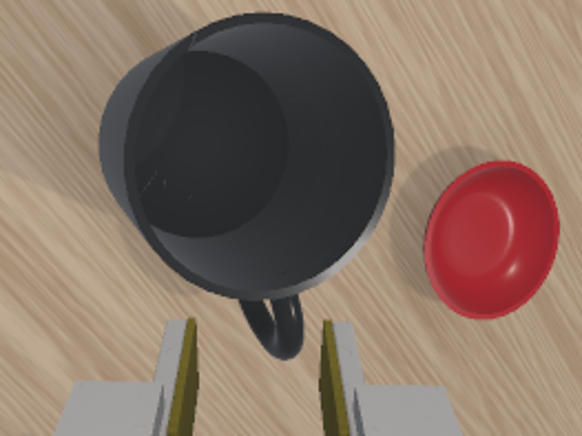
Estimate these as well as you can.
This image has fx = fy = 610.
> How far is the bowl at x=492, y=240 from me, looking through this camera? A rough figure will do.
13 in.
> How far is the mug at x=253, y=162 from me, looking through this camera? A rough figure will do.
10 in.
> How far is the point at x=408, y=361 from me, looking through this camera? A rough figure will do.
13 in.
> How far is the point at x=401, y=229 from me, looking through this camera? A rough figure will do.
12 in.
